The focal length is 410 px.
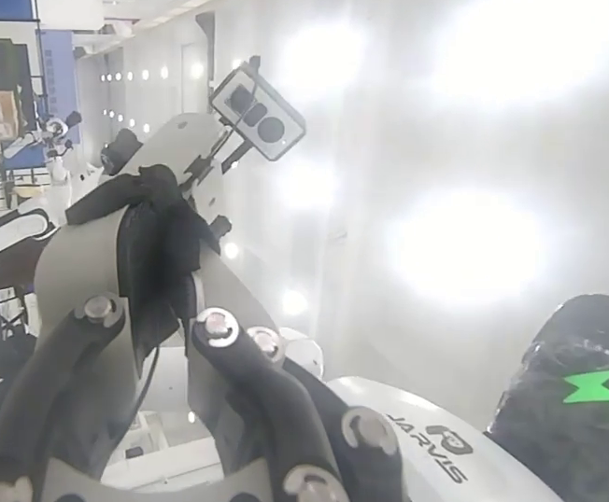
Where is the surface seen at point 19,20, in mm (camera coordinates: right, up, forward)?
(-4226, 3525, 5074)

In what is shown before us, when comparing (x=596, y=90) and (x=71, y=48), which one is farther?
(x=71, y=48)

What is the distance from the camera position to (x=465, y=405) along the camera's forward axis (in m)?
6.270

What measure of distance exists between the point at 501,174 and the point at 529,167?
27.4cm

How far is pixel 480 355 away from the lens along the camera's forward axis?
19.825ft

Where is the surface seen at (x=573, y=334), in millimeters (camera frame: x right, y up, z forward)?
(283, -90, 610)

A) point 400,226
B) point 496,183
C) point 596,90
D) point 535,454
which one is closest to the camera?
point 535,454

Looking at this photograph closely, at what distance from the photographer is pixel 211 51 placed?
26.429 ft

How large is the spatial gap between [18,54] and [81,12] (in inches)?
174.16

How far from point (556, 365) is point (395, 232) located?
6087 millimetres

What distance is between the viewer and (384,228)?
6.728 m

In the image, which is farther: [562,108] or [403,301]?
[403,301]

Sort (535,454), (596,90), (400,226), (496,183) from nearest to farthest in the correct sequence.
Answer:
(535,454), (596,90), (496,183), (400,226)

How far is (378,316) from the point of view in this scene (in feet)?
22.953

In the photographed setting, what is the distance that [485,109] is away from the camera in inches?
220.71

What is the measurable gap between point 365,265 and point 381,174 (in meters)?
1.391

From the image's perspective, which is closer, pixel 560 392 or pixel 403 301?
pixel 560 392

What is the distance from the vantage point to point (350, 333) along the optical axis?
24.258ft

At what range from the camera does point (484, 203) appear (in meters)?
5.750

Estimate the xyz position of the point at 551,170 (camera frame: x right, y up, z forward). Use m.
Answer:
(2.323, 0.869, 5.231)

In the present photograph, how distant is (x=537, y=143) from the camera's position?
528.4cm

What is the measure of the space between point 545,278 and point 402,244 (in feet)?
5.379

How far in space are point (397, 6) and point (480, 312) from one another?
4.111 meters
